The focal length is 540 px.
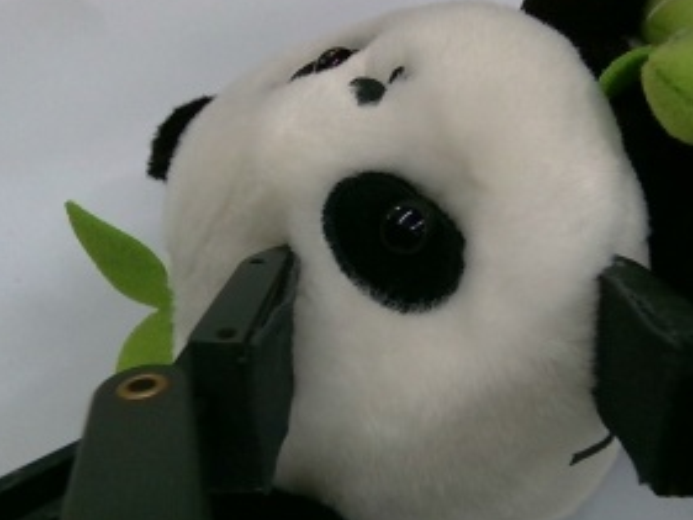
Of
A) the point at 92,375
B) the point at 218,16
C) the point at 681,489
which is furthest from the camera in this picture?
the point at 218,16

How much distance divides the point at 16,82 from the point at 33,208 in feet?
0.238

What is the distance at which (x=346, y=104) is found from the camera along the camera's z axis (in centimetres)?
10.4

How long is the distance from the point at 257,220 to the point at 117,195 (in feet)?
0.440

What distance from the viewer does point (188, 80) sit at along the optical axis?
0.829 feet

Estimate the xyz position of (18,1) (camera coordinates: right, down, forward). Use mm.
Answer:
(-157, -125, 270)

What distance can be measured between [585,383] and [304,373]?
4.6cm

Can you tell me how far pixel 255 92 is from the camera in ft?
0.340

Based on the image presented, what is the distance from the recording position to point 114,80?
0.246 metres

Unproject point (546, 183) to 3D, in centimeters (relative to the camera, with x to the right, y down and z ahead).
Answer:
(3.2, -1.2, 8.4)

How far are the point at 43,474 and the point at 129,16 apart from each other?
0.264 meters

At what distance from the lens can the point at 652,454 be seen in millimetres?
66

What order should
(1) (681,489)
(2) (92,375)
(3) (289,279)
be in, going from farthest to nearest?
(2) (92,375)
(3) (289,279)
(1) (681,489)

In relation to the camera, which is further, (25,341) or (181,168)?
(25,341)

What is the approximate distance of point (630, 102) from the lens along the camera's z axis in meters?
0.094

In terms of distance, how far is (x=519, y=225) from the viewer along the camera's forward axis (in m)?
0.091

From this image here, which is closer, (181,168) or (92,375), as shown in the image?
(181,168)

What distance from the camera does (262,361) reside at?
7.4cm

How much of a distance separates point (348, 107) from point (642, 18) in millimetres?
87

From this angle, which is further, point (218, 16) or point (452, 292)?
point (218, 16)

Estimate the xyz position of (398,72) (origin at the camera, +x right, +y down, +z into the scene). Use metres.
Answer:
(0.010, -0.037, 0.105)

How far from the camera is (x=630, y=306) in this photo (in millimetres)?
71

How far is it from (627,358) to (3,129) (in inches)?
9.40
